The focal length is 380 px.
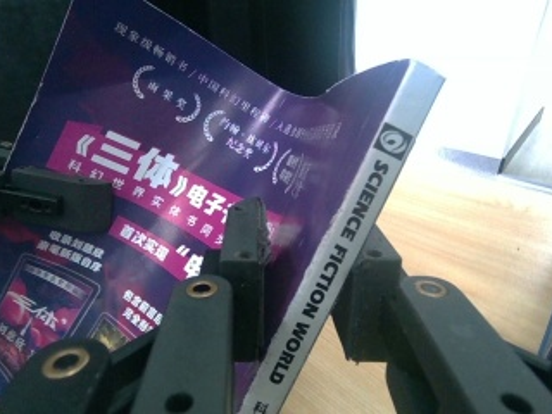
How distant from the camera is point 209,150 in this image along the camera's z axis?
17.7 centimetres

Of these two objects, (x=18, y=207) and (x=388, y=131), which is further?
(x=18, y=207)

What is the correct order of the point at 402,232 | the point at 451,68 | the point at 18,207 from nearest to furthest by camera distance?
the point at 18,207
the point at 402,232
the point at 451,68

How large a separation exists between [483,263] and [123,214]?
30.3 centimetres

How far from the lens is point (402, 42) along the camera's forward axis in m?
1.693

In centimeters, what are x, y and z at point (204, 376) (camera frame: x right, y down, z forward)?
(-1.0, 2.3, 5.0)

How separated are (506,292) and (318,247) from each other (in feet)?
0.977

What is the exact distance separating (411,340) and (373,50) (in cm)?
194.0

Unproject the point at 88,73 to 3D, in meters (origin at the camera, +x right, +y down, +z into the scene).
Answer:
(-0.087, -0.062, 0.169)

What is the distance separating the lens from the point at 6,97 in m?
0.998

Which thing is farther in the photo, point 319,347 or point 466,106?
point 466,106

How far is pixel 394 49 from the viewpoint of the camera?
1.728 m

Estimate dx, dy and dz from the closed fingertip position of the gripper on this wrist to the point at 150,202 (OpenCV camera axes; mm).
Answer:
(-64, -11, 62)

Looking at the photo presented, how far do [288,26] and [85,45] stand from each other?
4.525 ft

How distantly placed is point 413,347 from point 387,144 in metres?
0.035

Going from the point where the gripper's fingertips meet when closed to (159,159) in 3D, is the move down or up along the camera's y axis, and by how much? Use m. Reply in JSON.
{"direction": "up", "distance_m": 0.031}

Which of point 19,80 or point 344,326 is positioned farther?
point 19,80

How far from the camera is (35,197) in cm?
15.7

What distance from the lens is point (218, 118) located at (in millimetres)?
177

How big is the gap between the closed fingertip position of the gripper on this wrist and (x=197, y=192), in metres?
0.077

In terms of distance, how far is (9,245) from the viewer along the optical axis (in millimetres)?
169

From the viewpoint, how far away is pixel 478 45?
4.974 feet

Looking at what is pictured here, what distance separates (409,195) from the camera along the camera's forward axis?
43.3cm

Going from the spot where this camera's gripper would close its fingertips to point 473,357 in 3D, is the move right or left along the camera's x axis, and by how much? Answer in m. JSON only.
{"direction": "right", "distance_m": 0.024}

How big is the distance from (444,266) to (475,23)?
1.527m

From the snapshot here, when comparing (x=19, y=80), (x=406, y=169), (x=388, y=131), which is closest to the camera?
(x=388, y=131)

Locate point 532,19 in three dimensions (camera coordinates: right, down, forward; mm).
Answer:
(921, -675, 1379)
